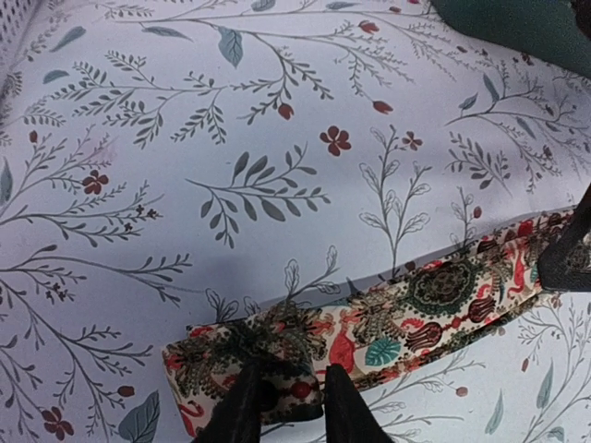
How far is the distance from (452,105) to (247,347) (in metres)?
0.185

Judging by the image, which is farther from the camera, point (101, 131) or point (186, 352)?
point (101, 131)

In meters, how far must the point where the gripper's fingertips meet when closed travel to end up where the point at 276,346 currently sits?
0.012

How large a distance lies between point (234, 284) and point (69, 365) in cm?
9.3

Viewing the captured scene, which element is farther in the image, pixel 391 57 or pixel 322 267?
pixel 391 57

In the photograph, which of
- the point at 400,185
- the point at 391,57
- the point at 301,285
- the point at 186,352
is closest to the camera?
the point at 186,352

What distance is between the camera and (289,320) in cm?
11.4

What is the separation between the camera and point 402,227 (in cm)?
15.1

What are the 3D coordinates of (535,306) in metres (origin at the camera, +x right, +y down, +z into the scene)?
(0.147, 0.054, 0.147)

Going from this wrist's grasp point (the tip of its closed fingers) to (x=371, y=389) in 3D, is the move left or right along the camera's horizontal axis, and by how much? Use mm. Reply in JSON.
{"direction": "right", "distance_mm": 36}

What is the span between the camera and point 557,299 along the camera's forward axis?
15.0cm

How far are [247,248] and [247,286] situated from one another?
0.017m

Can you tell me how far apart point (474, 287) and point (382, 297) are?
0.049m

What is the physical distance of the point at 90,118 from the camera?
0.490ft

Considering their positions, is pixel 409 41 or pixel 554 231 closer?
pixel 554 231

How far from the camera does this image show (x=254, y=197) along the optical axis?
5.77 inches

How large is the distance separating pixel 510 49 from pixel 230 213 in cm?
28.6

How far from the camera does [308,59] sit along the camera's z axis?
0.176m

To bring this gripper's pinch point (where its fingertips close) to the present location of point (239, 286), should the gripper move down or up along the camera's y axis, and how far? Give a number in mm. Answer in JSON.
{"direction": "up", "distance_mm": 21}

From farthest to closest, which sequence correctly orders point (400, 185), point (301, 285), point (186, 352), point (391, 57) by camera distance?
point (391, 57) → point (400, 185) → point (301, 285) → point (186, 352)

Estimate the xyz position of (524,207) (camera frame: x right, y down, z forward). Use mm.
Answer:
(148, -6, 165)

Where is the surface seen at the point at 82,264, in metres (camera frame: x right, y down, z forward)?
(-0.101, 0.023, 0.127)

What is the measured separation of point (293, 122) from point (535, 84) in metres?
0.231

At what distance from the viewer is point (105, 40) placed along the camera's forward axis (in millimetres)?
168

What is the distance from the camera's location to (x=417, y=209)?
0.507 feet

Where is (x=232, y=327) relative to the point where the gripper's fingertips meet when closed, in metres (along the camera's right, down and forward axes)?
(-0.022, -0.012, 0.014)

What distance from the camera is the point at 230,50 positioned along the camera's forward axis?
17.2 cm
